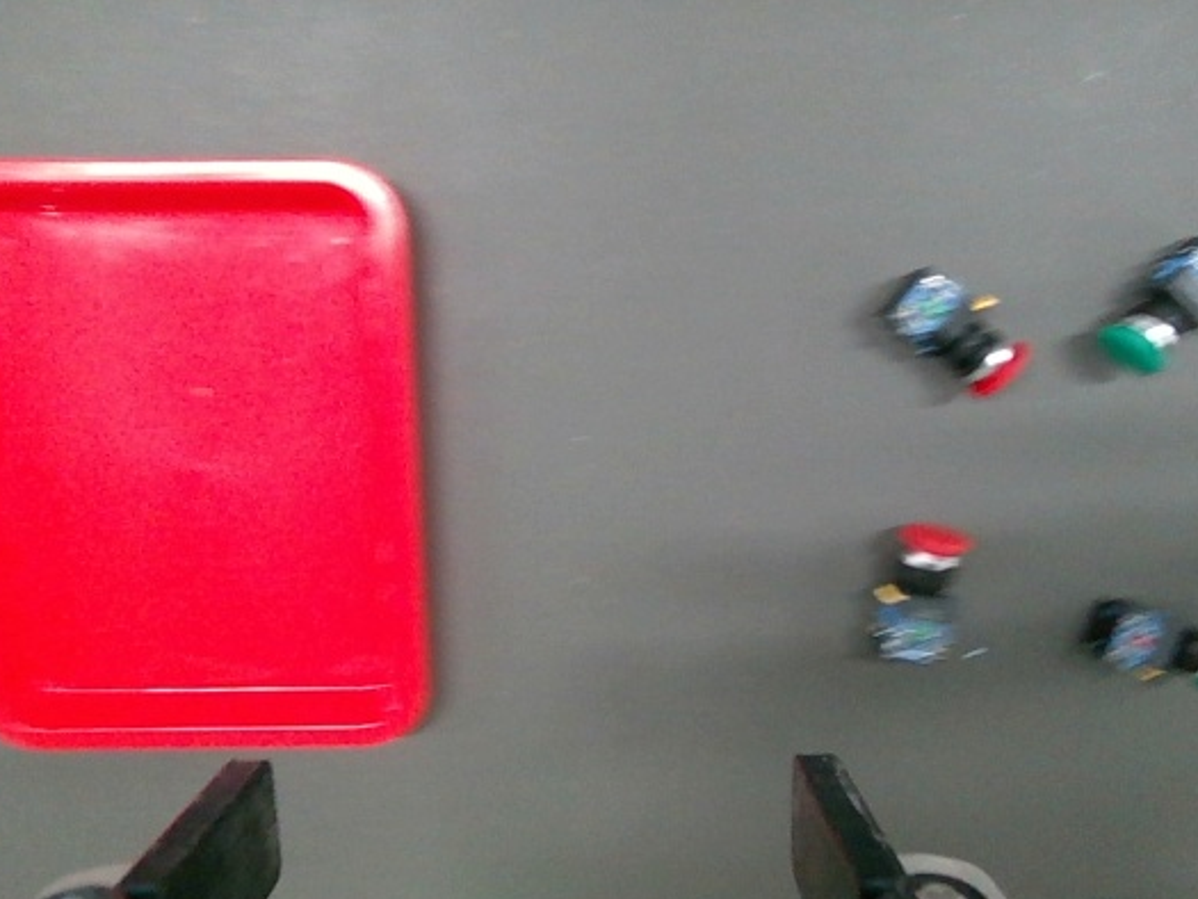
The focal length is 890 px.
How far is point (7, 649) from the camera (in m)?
0.53
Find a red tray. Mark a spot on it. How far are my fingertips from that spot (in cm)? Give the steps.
Where the fingertips would meet: pixel (537, 816), depth ≈ 16.4 cm
Red tray: pixel (165, 450), depth ≈ 51.4 cm
Ahead = object depth - fingertip depth = 51.4 - 16.4 = 35.0 cm
Right of the fingertips ≈ -24.0 cm
Down from the fingertips ≈ -8.1 cm
Distance = √(ahead² + right² + down²) = √(35.0² + (-24.0)² + (-8.1)²) = 43.2 cm
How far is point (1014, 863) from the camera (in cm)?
58.3
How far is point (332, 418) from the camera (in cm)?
51.2
